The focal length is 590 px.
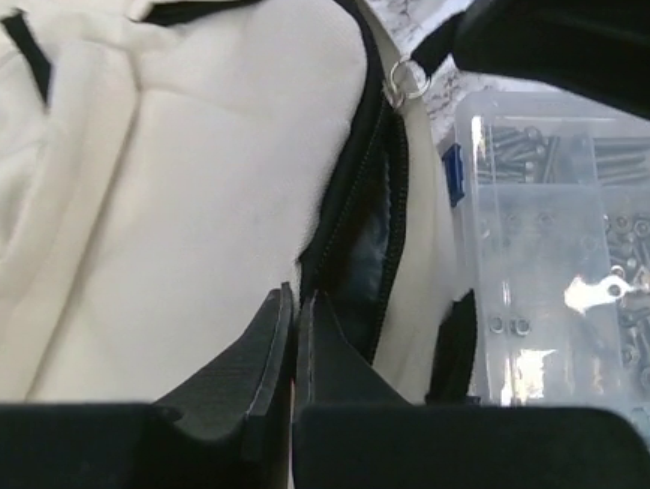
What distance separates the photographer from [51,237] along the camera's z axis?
25.2 centimetres

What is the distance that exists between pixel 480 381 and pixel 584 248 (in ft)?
0.32

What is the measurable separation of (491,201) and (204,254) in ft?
0.45

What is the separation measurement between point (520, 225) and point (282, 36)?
164 millimetres

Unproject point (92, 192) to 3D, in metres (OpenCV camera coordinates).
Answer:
(-0.104, -0.023, 0.262)

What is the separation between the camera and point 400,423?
0.03 metres

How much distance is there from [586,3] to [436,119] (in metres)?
0.20

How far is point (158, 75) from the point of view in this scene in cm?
27.9

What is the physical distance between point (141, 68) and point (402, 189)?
0.17m

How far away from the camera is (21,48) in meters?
0.27

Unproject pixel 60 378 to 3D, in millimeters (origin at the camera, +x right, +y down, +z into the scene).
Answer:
(-115, 58, 255)

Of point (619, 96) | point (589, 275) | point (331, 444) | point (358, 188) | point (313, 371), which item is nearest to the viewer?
point (331, 444)

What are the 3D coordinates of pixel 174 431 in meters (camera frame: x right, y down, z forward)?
(-0.010, 0.013, 0.041)

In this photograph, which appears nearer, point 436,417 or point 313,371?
point 436,417

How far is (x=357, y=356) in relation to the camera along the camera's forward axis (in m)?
0.10

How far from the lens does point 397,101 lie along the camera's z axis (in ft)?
0.57

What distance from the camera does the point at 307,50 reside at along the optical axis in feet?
0.72

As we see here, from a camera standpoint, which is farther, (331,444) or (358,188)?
(358,188)

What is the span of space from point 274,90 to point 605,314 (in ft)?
0.68

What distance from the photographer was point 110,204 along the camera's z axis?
0.887 feet

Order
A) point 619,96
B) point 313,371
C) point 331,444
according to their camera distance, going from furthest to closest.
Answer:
point 619,96 > point 313,371 > point 331,444

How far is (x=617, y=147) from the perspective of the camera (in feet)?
1.08
